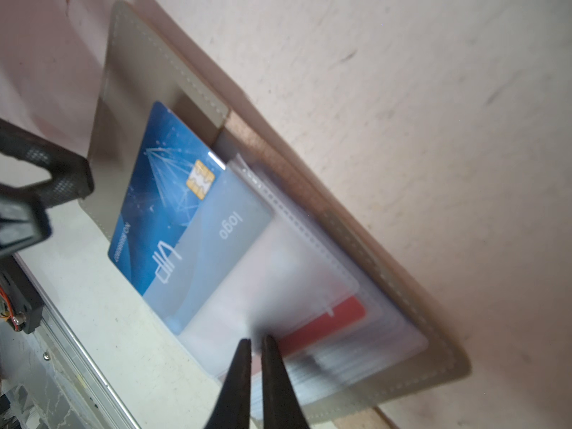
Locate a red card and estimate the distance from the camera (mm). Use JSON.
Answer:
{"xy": [329, 326], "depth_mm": 88}

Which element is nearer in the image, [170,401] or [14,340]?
[170,401]

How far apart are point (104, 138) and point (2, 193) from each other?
0.155 feet

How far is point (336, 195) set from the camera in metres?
0.077

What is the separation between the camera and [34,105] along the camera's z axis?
0.125 m

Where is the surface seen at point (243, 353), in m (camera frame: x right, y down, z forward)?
(-0.015, 0.045, 0.081)

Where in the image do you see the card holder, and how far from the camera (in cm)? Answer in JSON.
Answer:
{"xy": [157, 67], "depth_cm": 8.3}

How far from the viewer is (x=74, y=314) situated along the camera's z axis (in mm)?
189

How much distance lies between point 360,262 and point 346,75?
0.051 meters

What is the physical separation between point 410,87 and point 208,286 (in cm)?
9.4

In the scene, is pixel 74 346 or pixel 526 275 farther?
pixel 74 346

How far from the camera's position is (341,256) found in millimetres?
79

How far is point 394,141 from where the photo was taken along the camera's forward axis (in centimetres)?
6.6

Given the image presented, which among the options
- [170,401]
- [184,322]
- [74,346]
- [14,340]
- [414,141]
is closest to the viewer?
[414,141]

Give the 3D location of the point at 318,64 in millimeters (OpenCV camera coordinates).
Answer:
(8, -38, 67)

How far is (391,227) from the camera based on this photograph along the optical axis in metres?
0.074

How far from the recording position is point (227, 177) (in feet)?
0.263

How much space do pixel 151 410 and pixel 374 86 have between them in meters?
0.247

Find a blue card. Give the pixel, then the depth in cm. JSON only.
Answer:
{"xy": [165, 207], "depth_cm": 9.5}

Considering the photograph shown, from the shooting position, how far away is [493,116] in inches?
2.31
